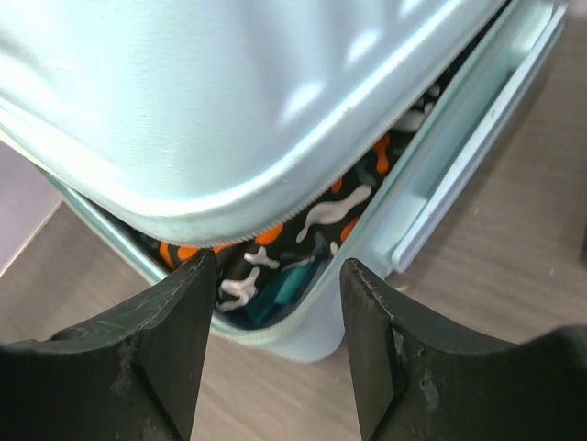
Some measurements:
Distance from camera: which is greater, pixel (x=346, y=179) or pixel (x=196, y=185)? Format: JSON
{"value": "pixel (x=346, y=179)"}
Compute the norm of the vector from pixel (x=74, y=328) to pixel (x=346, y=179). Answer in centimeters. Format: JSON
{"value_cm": 19.9}
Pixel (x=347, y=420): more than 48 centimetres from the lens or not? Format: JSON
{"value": false}
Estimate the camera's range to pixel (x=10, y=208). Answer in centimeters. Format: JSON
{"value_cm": 53.8}
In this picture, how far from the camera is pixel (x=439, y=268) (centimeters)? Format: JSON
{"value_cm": 31.1}
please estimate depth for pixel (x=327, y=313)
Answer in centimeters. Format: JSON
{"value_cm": 23.9}
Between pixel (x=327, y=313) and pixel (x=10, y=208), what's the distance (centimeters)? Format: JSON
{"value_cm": 51.7}
